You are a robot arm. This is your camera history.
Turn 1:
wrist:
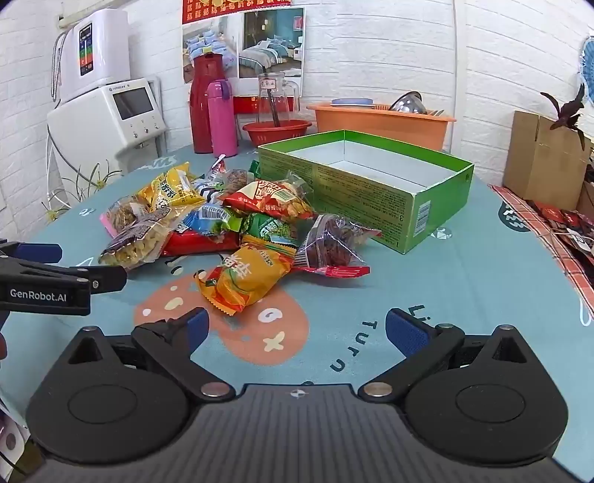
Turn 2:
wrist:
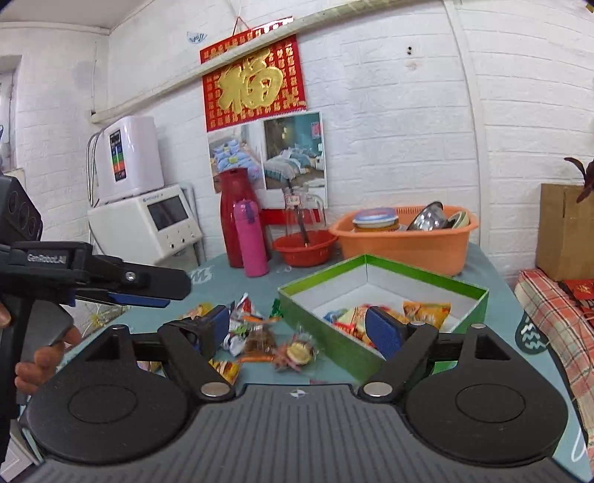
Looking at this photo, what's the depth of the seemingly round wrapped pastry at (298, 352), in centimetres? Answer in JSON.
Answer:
{"answer_cm": 34.5}
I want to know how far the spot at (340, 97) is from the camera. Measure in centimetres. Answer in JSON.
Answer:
{"answer_cm": 70.0}
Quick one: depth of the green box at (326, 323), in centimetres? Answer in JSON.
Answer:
{"answer_cm": 34.1}
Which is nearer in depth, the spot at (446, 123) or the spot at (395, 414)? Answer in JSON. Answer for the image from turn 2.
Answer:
{"answer": "spot at (395, 414)"}
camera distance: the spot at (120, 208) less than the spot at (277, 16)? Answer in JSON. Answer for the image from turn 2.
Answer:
{"answer": false}
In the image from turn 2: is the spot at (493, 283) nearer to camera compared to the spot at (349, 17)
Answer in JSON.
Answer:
{"answer": true}
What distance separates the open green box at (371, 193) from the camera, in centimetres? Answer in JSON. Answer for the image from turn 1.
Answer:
{"answer_cm": 27.9}
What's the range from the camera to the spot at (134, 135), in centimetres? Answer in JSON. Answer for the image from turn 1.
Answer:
{"answer_cm": 68.7}
